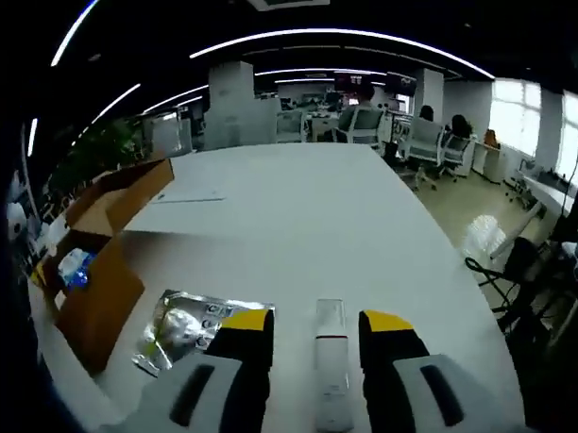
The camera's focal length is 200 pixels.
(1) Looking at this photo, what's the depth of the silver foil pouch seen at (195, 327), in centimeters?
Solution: The depth is 17.8 centimeters.
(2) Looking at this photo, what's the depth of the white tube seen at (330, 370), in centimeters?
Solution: The depth is 13.2 centimeters.
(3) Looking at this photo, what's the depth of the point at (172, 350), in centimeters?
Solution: The depth is 15.0 centimeters.
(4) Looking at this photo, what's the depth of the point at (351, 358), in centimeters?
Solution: The depth is 14.1 centimeters.
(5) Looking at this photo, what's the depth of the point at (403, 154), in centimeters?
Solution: The depth is 208.5 centimeters.
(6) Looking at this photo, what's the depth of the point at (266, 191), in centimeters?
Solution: The depth is 46.0 centimeters.
